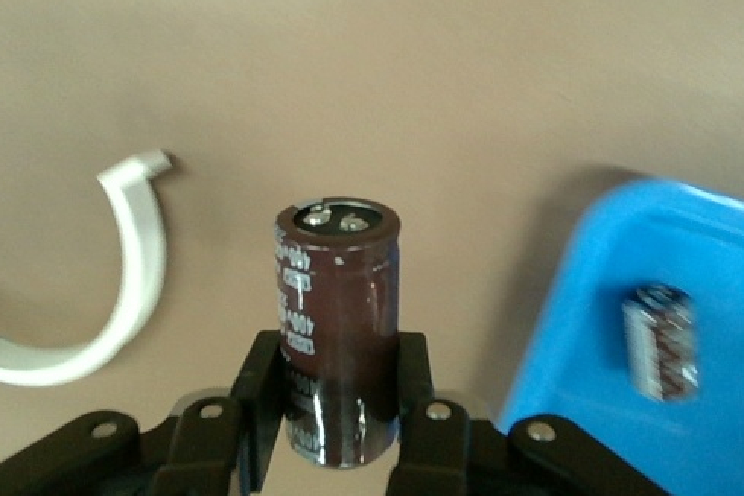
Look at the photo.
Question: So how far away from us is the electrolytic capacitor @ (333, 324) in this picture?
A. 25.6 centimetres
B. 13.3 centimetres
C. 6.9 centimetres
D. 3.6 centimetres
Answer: B

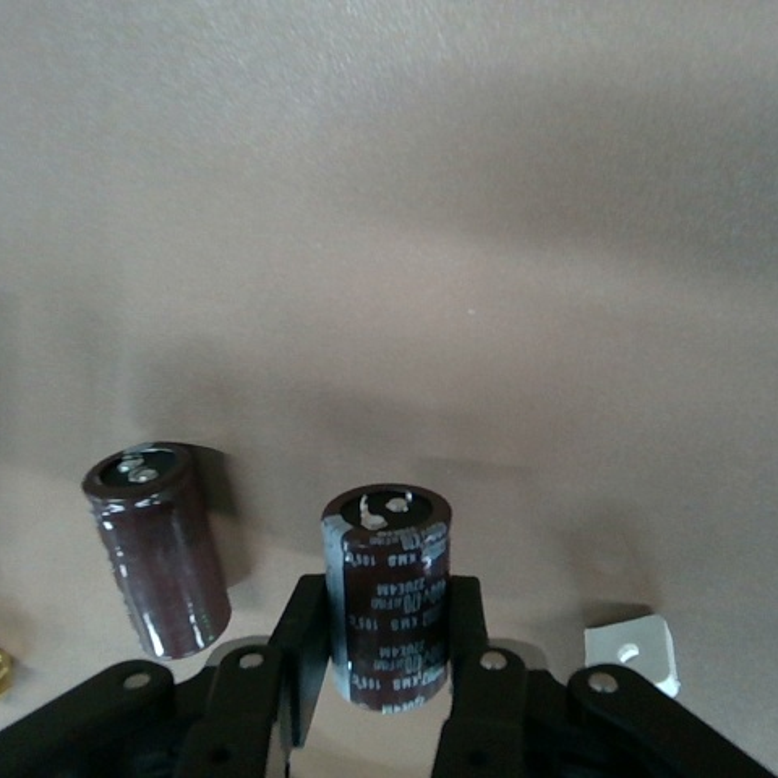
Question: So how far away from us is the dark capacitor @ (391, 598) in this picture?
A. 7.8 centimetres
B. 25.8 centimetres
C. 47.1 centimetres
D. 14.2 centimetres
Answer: D

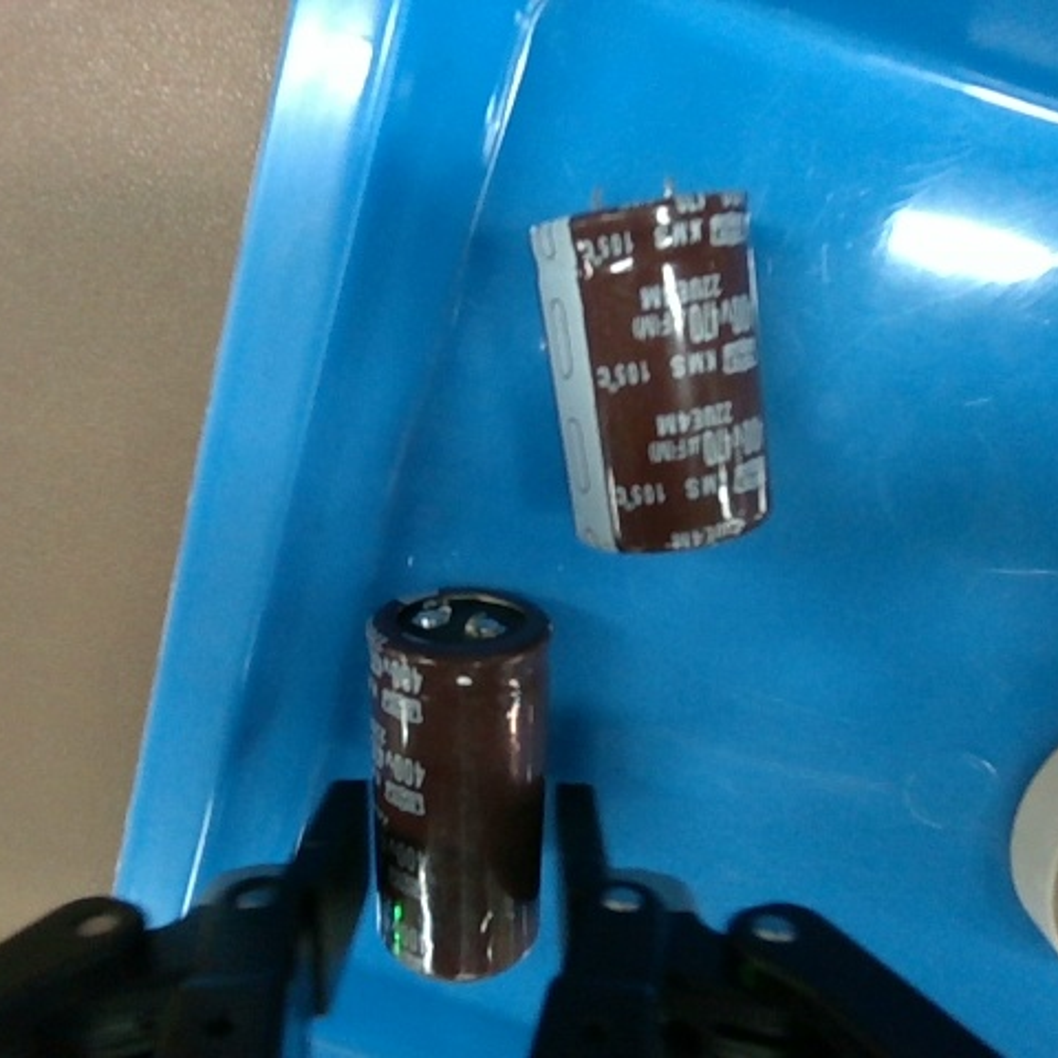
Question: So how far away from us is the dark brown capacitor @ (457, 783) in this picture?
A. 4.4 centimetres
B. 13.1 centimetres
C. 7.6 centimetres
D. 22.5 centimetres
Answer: B

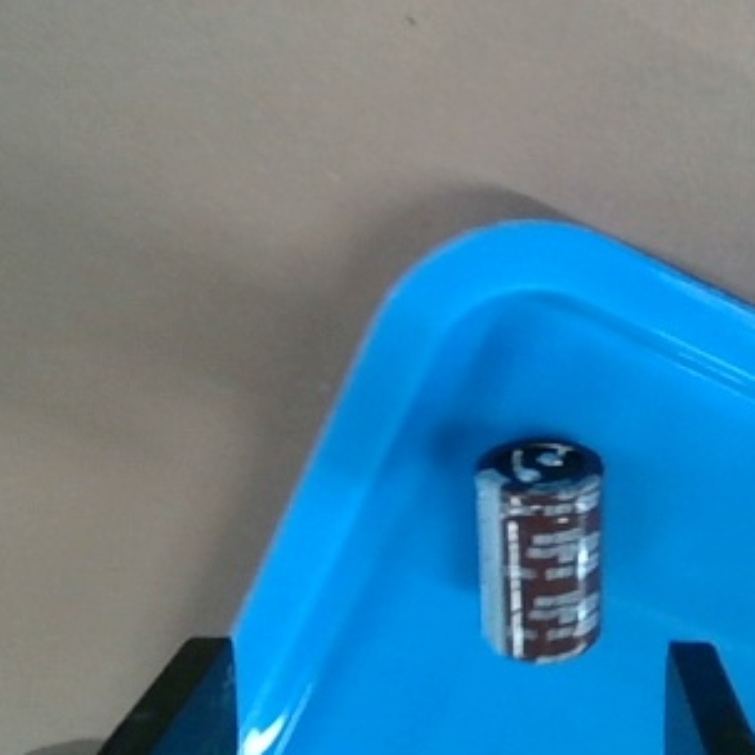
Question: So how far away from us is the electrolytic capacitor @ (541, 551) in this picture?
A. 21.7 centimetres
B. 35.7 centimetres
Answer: A

